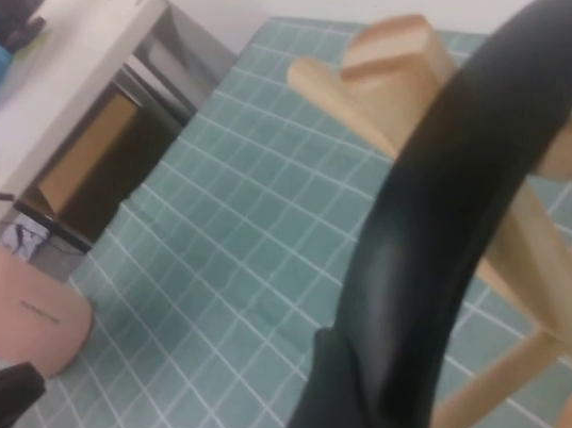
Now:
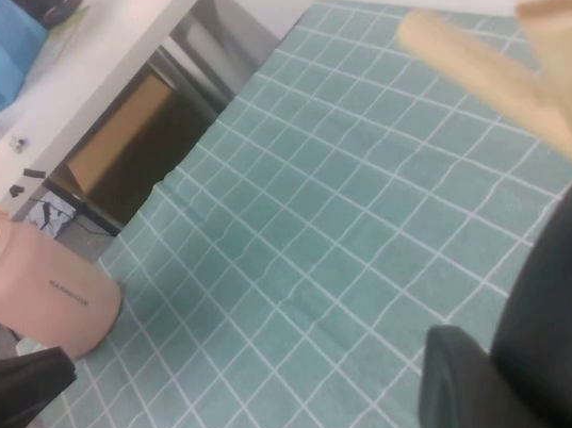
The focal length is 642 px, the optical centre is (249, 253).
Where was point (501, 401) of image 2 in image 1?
on the gripper
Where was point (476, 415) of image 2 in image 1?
on the gripper
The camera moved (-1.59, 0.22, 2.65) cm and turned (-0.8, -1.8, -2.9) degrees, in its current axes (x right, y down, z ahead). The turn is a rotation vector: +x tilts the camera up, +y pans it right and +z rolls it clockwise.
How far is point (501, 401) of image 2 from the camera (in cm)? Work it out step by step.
Same point in image 1: it moves with the camera, so can't triangulate
Depth: about 8.8 cm
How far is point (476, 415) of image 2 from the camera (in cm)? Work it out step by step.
Same point in image 1: it moves with the camera, so can't triangulate
Depth: about 8.6 cm
